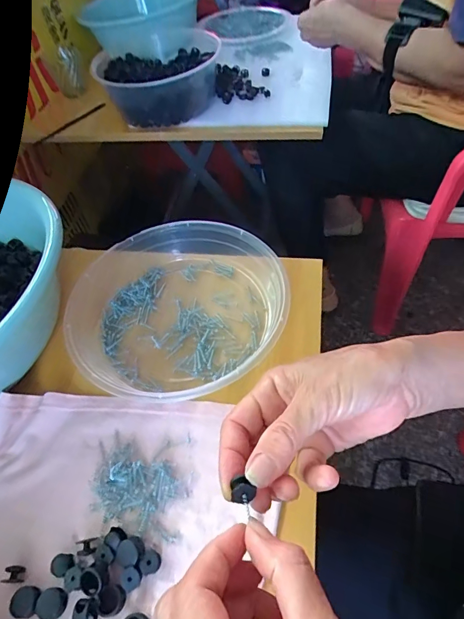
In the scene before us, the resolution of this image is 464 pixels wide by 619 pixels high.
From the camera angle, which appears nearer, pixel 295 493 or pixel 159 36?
pixel 295 493

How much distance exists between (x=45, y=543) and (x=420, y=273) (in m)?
1.021

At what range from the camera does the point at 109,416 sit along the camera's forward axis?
1.071 ft

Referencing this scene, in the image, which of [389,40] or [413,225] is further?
[413,225]

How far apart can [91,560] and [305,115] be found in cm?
71.9

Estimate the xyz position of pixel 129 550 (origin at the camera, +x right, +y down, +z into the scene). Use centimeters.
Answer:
(-6.9, 16.3, 25.9)

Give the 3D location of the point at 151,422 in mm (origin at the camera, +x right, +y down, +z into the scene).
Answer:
(-68, 95, 320)

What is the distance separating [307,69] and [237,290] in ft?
2.041

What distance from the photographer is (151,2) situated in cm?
91.4

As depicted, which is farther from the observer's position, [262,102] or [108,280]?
[262,102]

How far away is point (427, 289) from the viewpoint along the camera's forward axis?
1.019 metres

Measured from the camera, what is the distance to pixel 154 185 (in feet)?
3.473

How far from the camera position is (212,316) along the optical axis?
381 mm

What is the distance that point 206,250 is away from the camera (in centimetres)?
42.8

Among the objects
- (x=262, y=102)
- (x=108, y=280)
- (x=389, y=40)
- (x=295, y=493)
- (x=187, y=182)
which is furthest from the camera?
(x=187, y=182)

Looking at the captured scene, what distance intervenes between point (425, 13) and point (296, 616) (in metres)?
0.743

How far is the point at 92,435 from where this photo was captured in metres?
0.319

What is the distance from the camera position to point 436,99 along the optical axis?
61.6cm

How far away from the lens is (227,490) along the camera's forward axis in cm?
20.5

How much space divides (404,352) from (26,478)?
299 millimetres

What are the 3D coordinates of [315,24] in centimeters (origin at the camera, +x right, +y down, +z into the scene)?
(14.4, -49.0, 65.7)

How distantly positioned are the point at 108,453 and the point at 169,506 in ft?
0.217

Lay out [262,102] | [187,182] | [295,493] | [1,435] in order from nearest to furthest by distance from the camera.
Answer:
1. [295,493]
2. [1,435]
3. [262,102]
4. [187,182]
